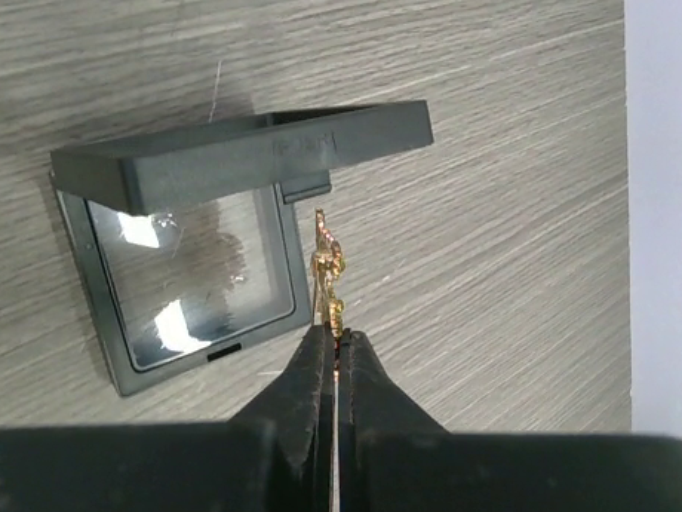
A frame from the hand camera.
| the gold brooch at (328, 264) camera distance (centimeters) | 14.6 |
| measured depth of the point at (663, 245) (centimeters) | 35.4 |
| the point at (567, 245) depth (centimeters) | 31.2 |
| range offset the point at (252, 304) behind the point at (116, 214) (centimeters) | 3.1 |
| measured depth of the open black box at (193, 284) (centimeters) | 18.7 |
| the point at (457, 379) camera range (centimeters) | 27.8 |
